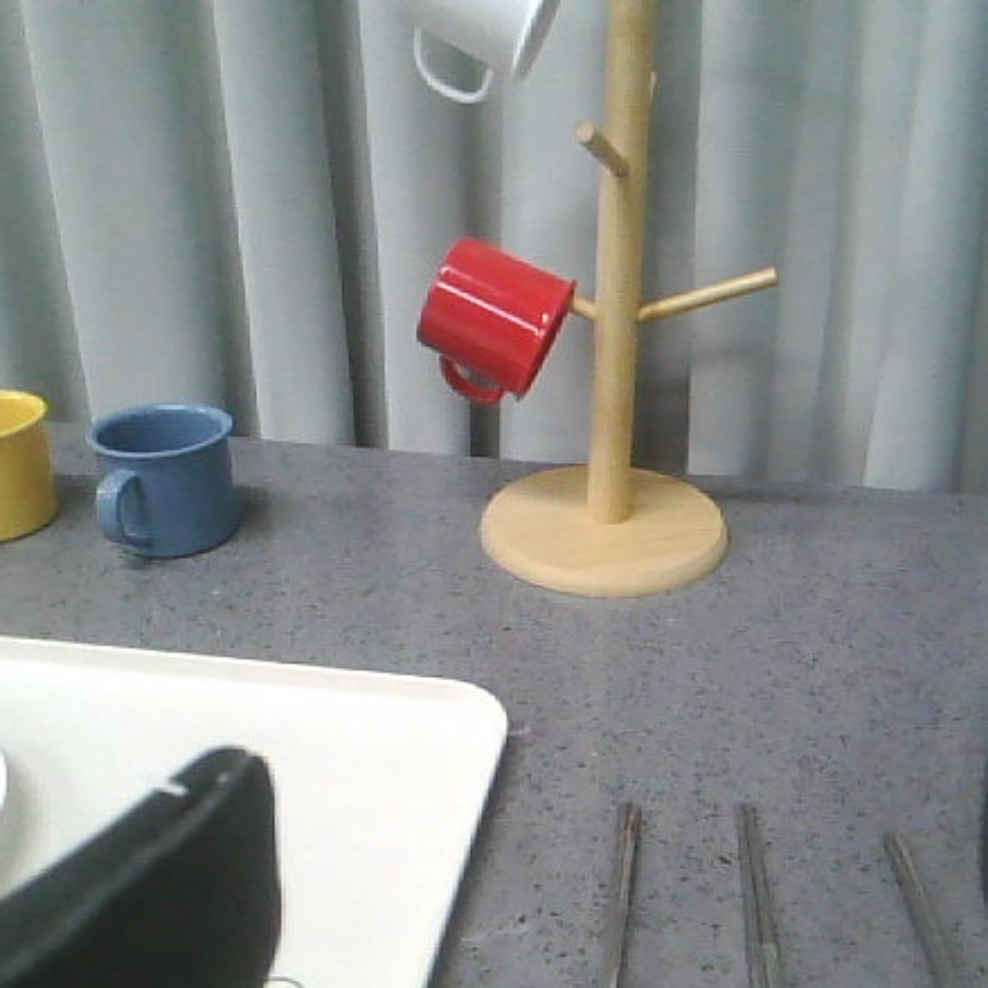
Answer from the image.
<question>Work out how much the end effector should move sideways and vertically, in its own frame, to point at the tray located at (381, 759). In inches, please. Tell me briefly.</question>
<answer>Move 4.2 in left and 7.7 in down.</answer>
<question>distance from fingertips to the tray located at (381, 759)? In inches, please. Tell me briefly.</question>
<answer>About 15.1 in straight-line.</answer>
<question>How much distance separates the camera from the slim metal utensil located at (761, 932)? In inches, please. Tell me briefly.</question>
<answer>It's roughly 16.0 in from the lens.</answer>
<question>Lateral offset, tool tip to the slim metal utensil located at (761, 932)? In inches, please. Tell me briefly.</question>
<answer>Looks like 1.9 in right.</answer>
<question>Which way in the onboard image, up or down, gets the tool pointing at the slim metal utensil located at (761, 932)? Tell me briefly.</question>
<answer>Down.</answer>
